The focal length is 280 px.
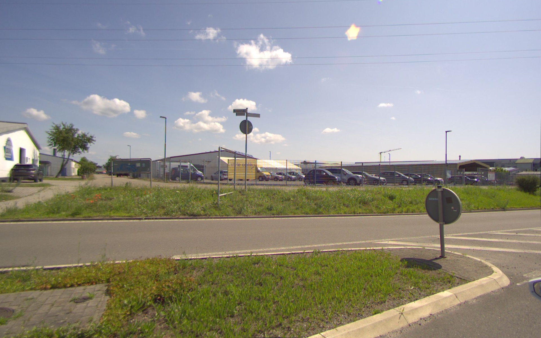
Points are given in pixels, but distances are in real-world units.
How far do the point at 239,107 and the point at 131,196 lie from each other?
5342mm

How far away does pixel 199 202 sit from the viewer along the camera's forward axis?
937cm

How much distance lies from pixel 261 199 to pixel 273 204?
2.75ft

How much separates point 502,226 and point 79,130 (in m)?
46.5

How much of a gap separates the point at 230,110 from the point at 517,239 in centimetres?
1004

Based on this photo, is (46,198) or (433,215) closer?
(433,215)

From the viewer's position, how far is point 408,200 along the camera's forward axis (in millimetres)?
12119

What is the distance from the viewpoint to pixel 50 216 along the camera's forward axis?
25.4ft

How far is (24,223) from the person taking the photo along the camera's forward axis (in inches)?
278

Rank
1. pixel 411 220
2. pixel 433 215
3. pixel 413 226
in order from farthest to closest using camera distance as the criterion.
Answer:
pixel 411 220, pixel 413 226, pixel 433 215

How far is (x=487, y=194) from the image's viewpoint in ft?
51.4

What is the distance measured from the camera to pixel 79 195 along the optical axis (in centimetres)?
1030

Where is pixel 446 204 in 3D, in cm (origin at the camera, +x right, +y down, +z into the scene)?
(292, 54, 466)

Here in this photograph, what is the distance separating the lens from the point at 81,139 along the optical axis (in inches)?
1559

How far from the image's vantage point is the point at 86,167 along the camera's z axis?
41.5 metres

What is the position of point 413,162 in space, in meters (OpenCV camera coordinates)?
(31.71, -1.75, 62.29)

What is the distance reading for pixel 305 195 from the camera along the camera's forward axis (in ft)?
36.9

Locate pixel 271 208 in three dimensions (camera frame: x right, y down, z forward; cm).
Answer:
(-5, 125, 968)

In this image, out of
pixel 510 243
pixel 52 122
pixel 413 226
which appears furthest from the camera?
pixel 52 122

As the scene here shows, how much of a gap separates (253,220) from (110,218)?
4076 mm

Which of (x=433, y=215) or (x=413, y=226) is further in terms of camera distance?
(x=413, y=226)

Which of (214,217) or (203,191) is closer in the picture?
(214,217)

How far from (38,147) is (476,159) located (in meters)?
80.4
